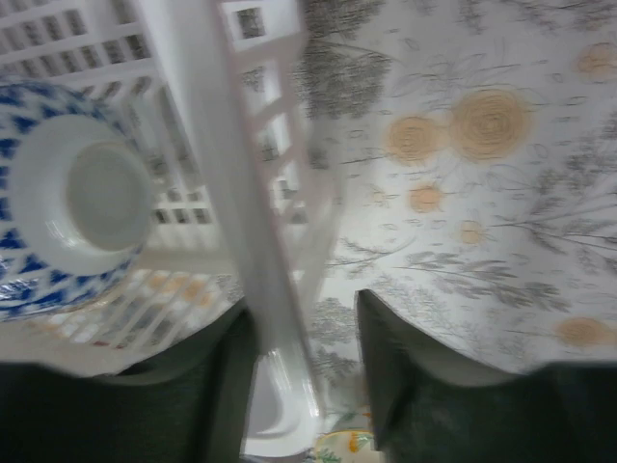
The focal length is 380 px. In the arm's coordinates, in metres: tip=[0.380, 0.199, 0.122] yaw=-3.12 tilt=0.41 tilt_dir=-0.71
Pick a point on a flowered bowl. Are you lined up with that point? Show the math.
Flowered bowl: at (75, 195)
Going straight down, the gripper lands at: (367, 167)
Offset right in the picture: about -0.096 m
Offset up in the picture: about 0.028 m (measured parallel to the ground, though from here the point appears below the landing spot)
Picture right, in the arm's axes = (cos(yaw), sin(yaw)) = (cos(-3.12), sin(-3.12)) = (-1.000, -0.022)
Picture up, in the arm's axes = (-sin(yaw), cos(yaw)) = (0.022, -1.000)
Move = offset right * picture right + offset up * picture up = -0.096 * (-1.000, -0.022) + 0.028 * (0.022, -1.000) = (0.097, -0.026) m
New position = tip + move = (0.380, 0.199) + (0.097, -0.026) = (0.477, 0.173) m
Distance to move = sqrt(0.097^2 + (-0.026)^2) = 0.100 m
Lined up (within 0.02 m)? 0.100 >= 0.02, so no
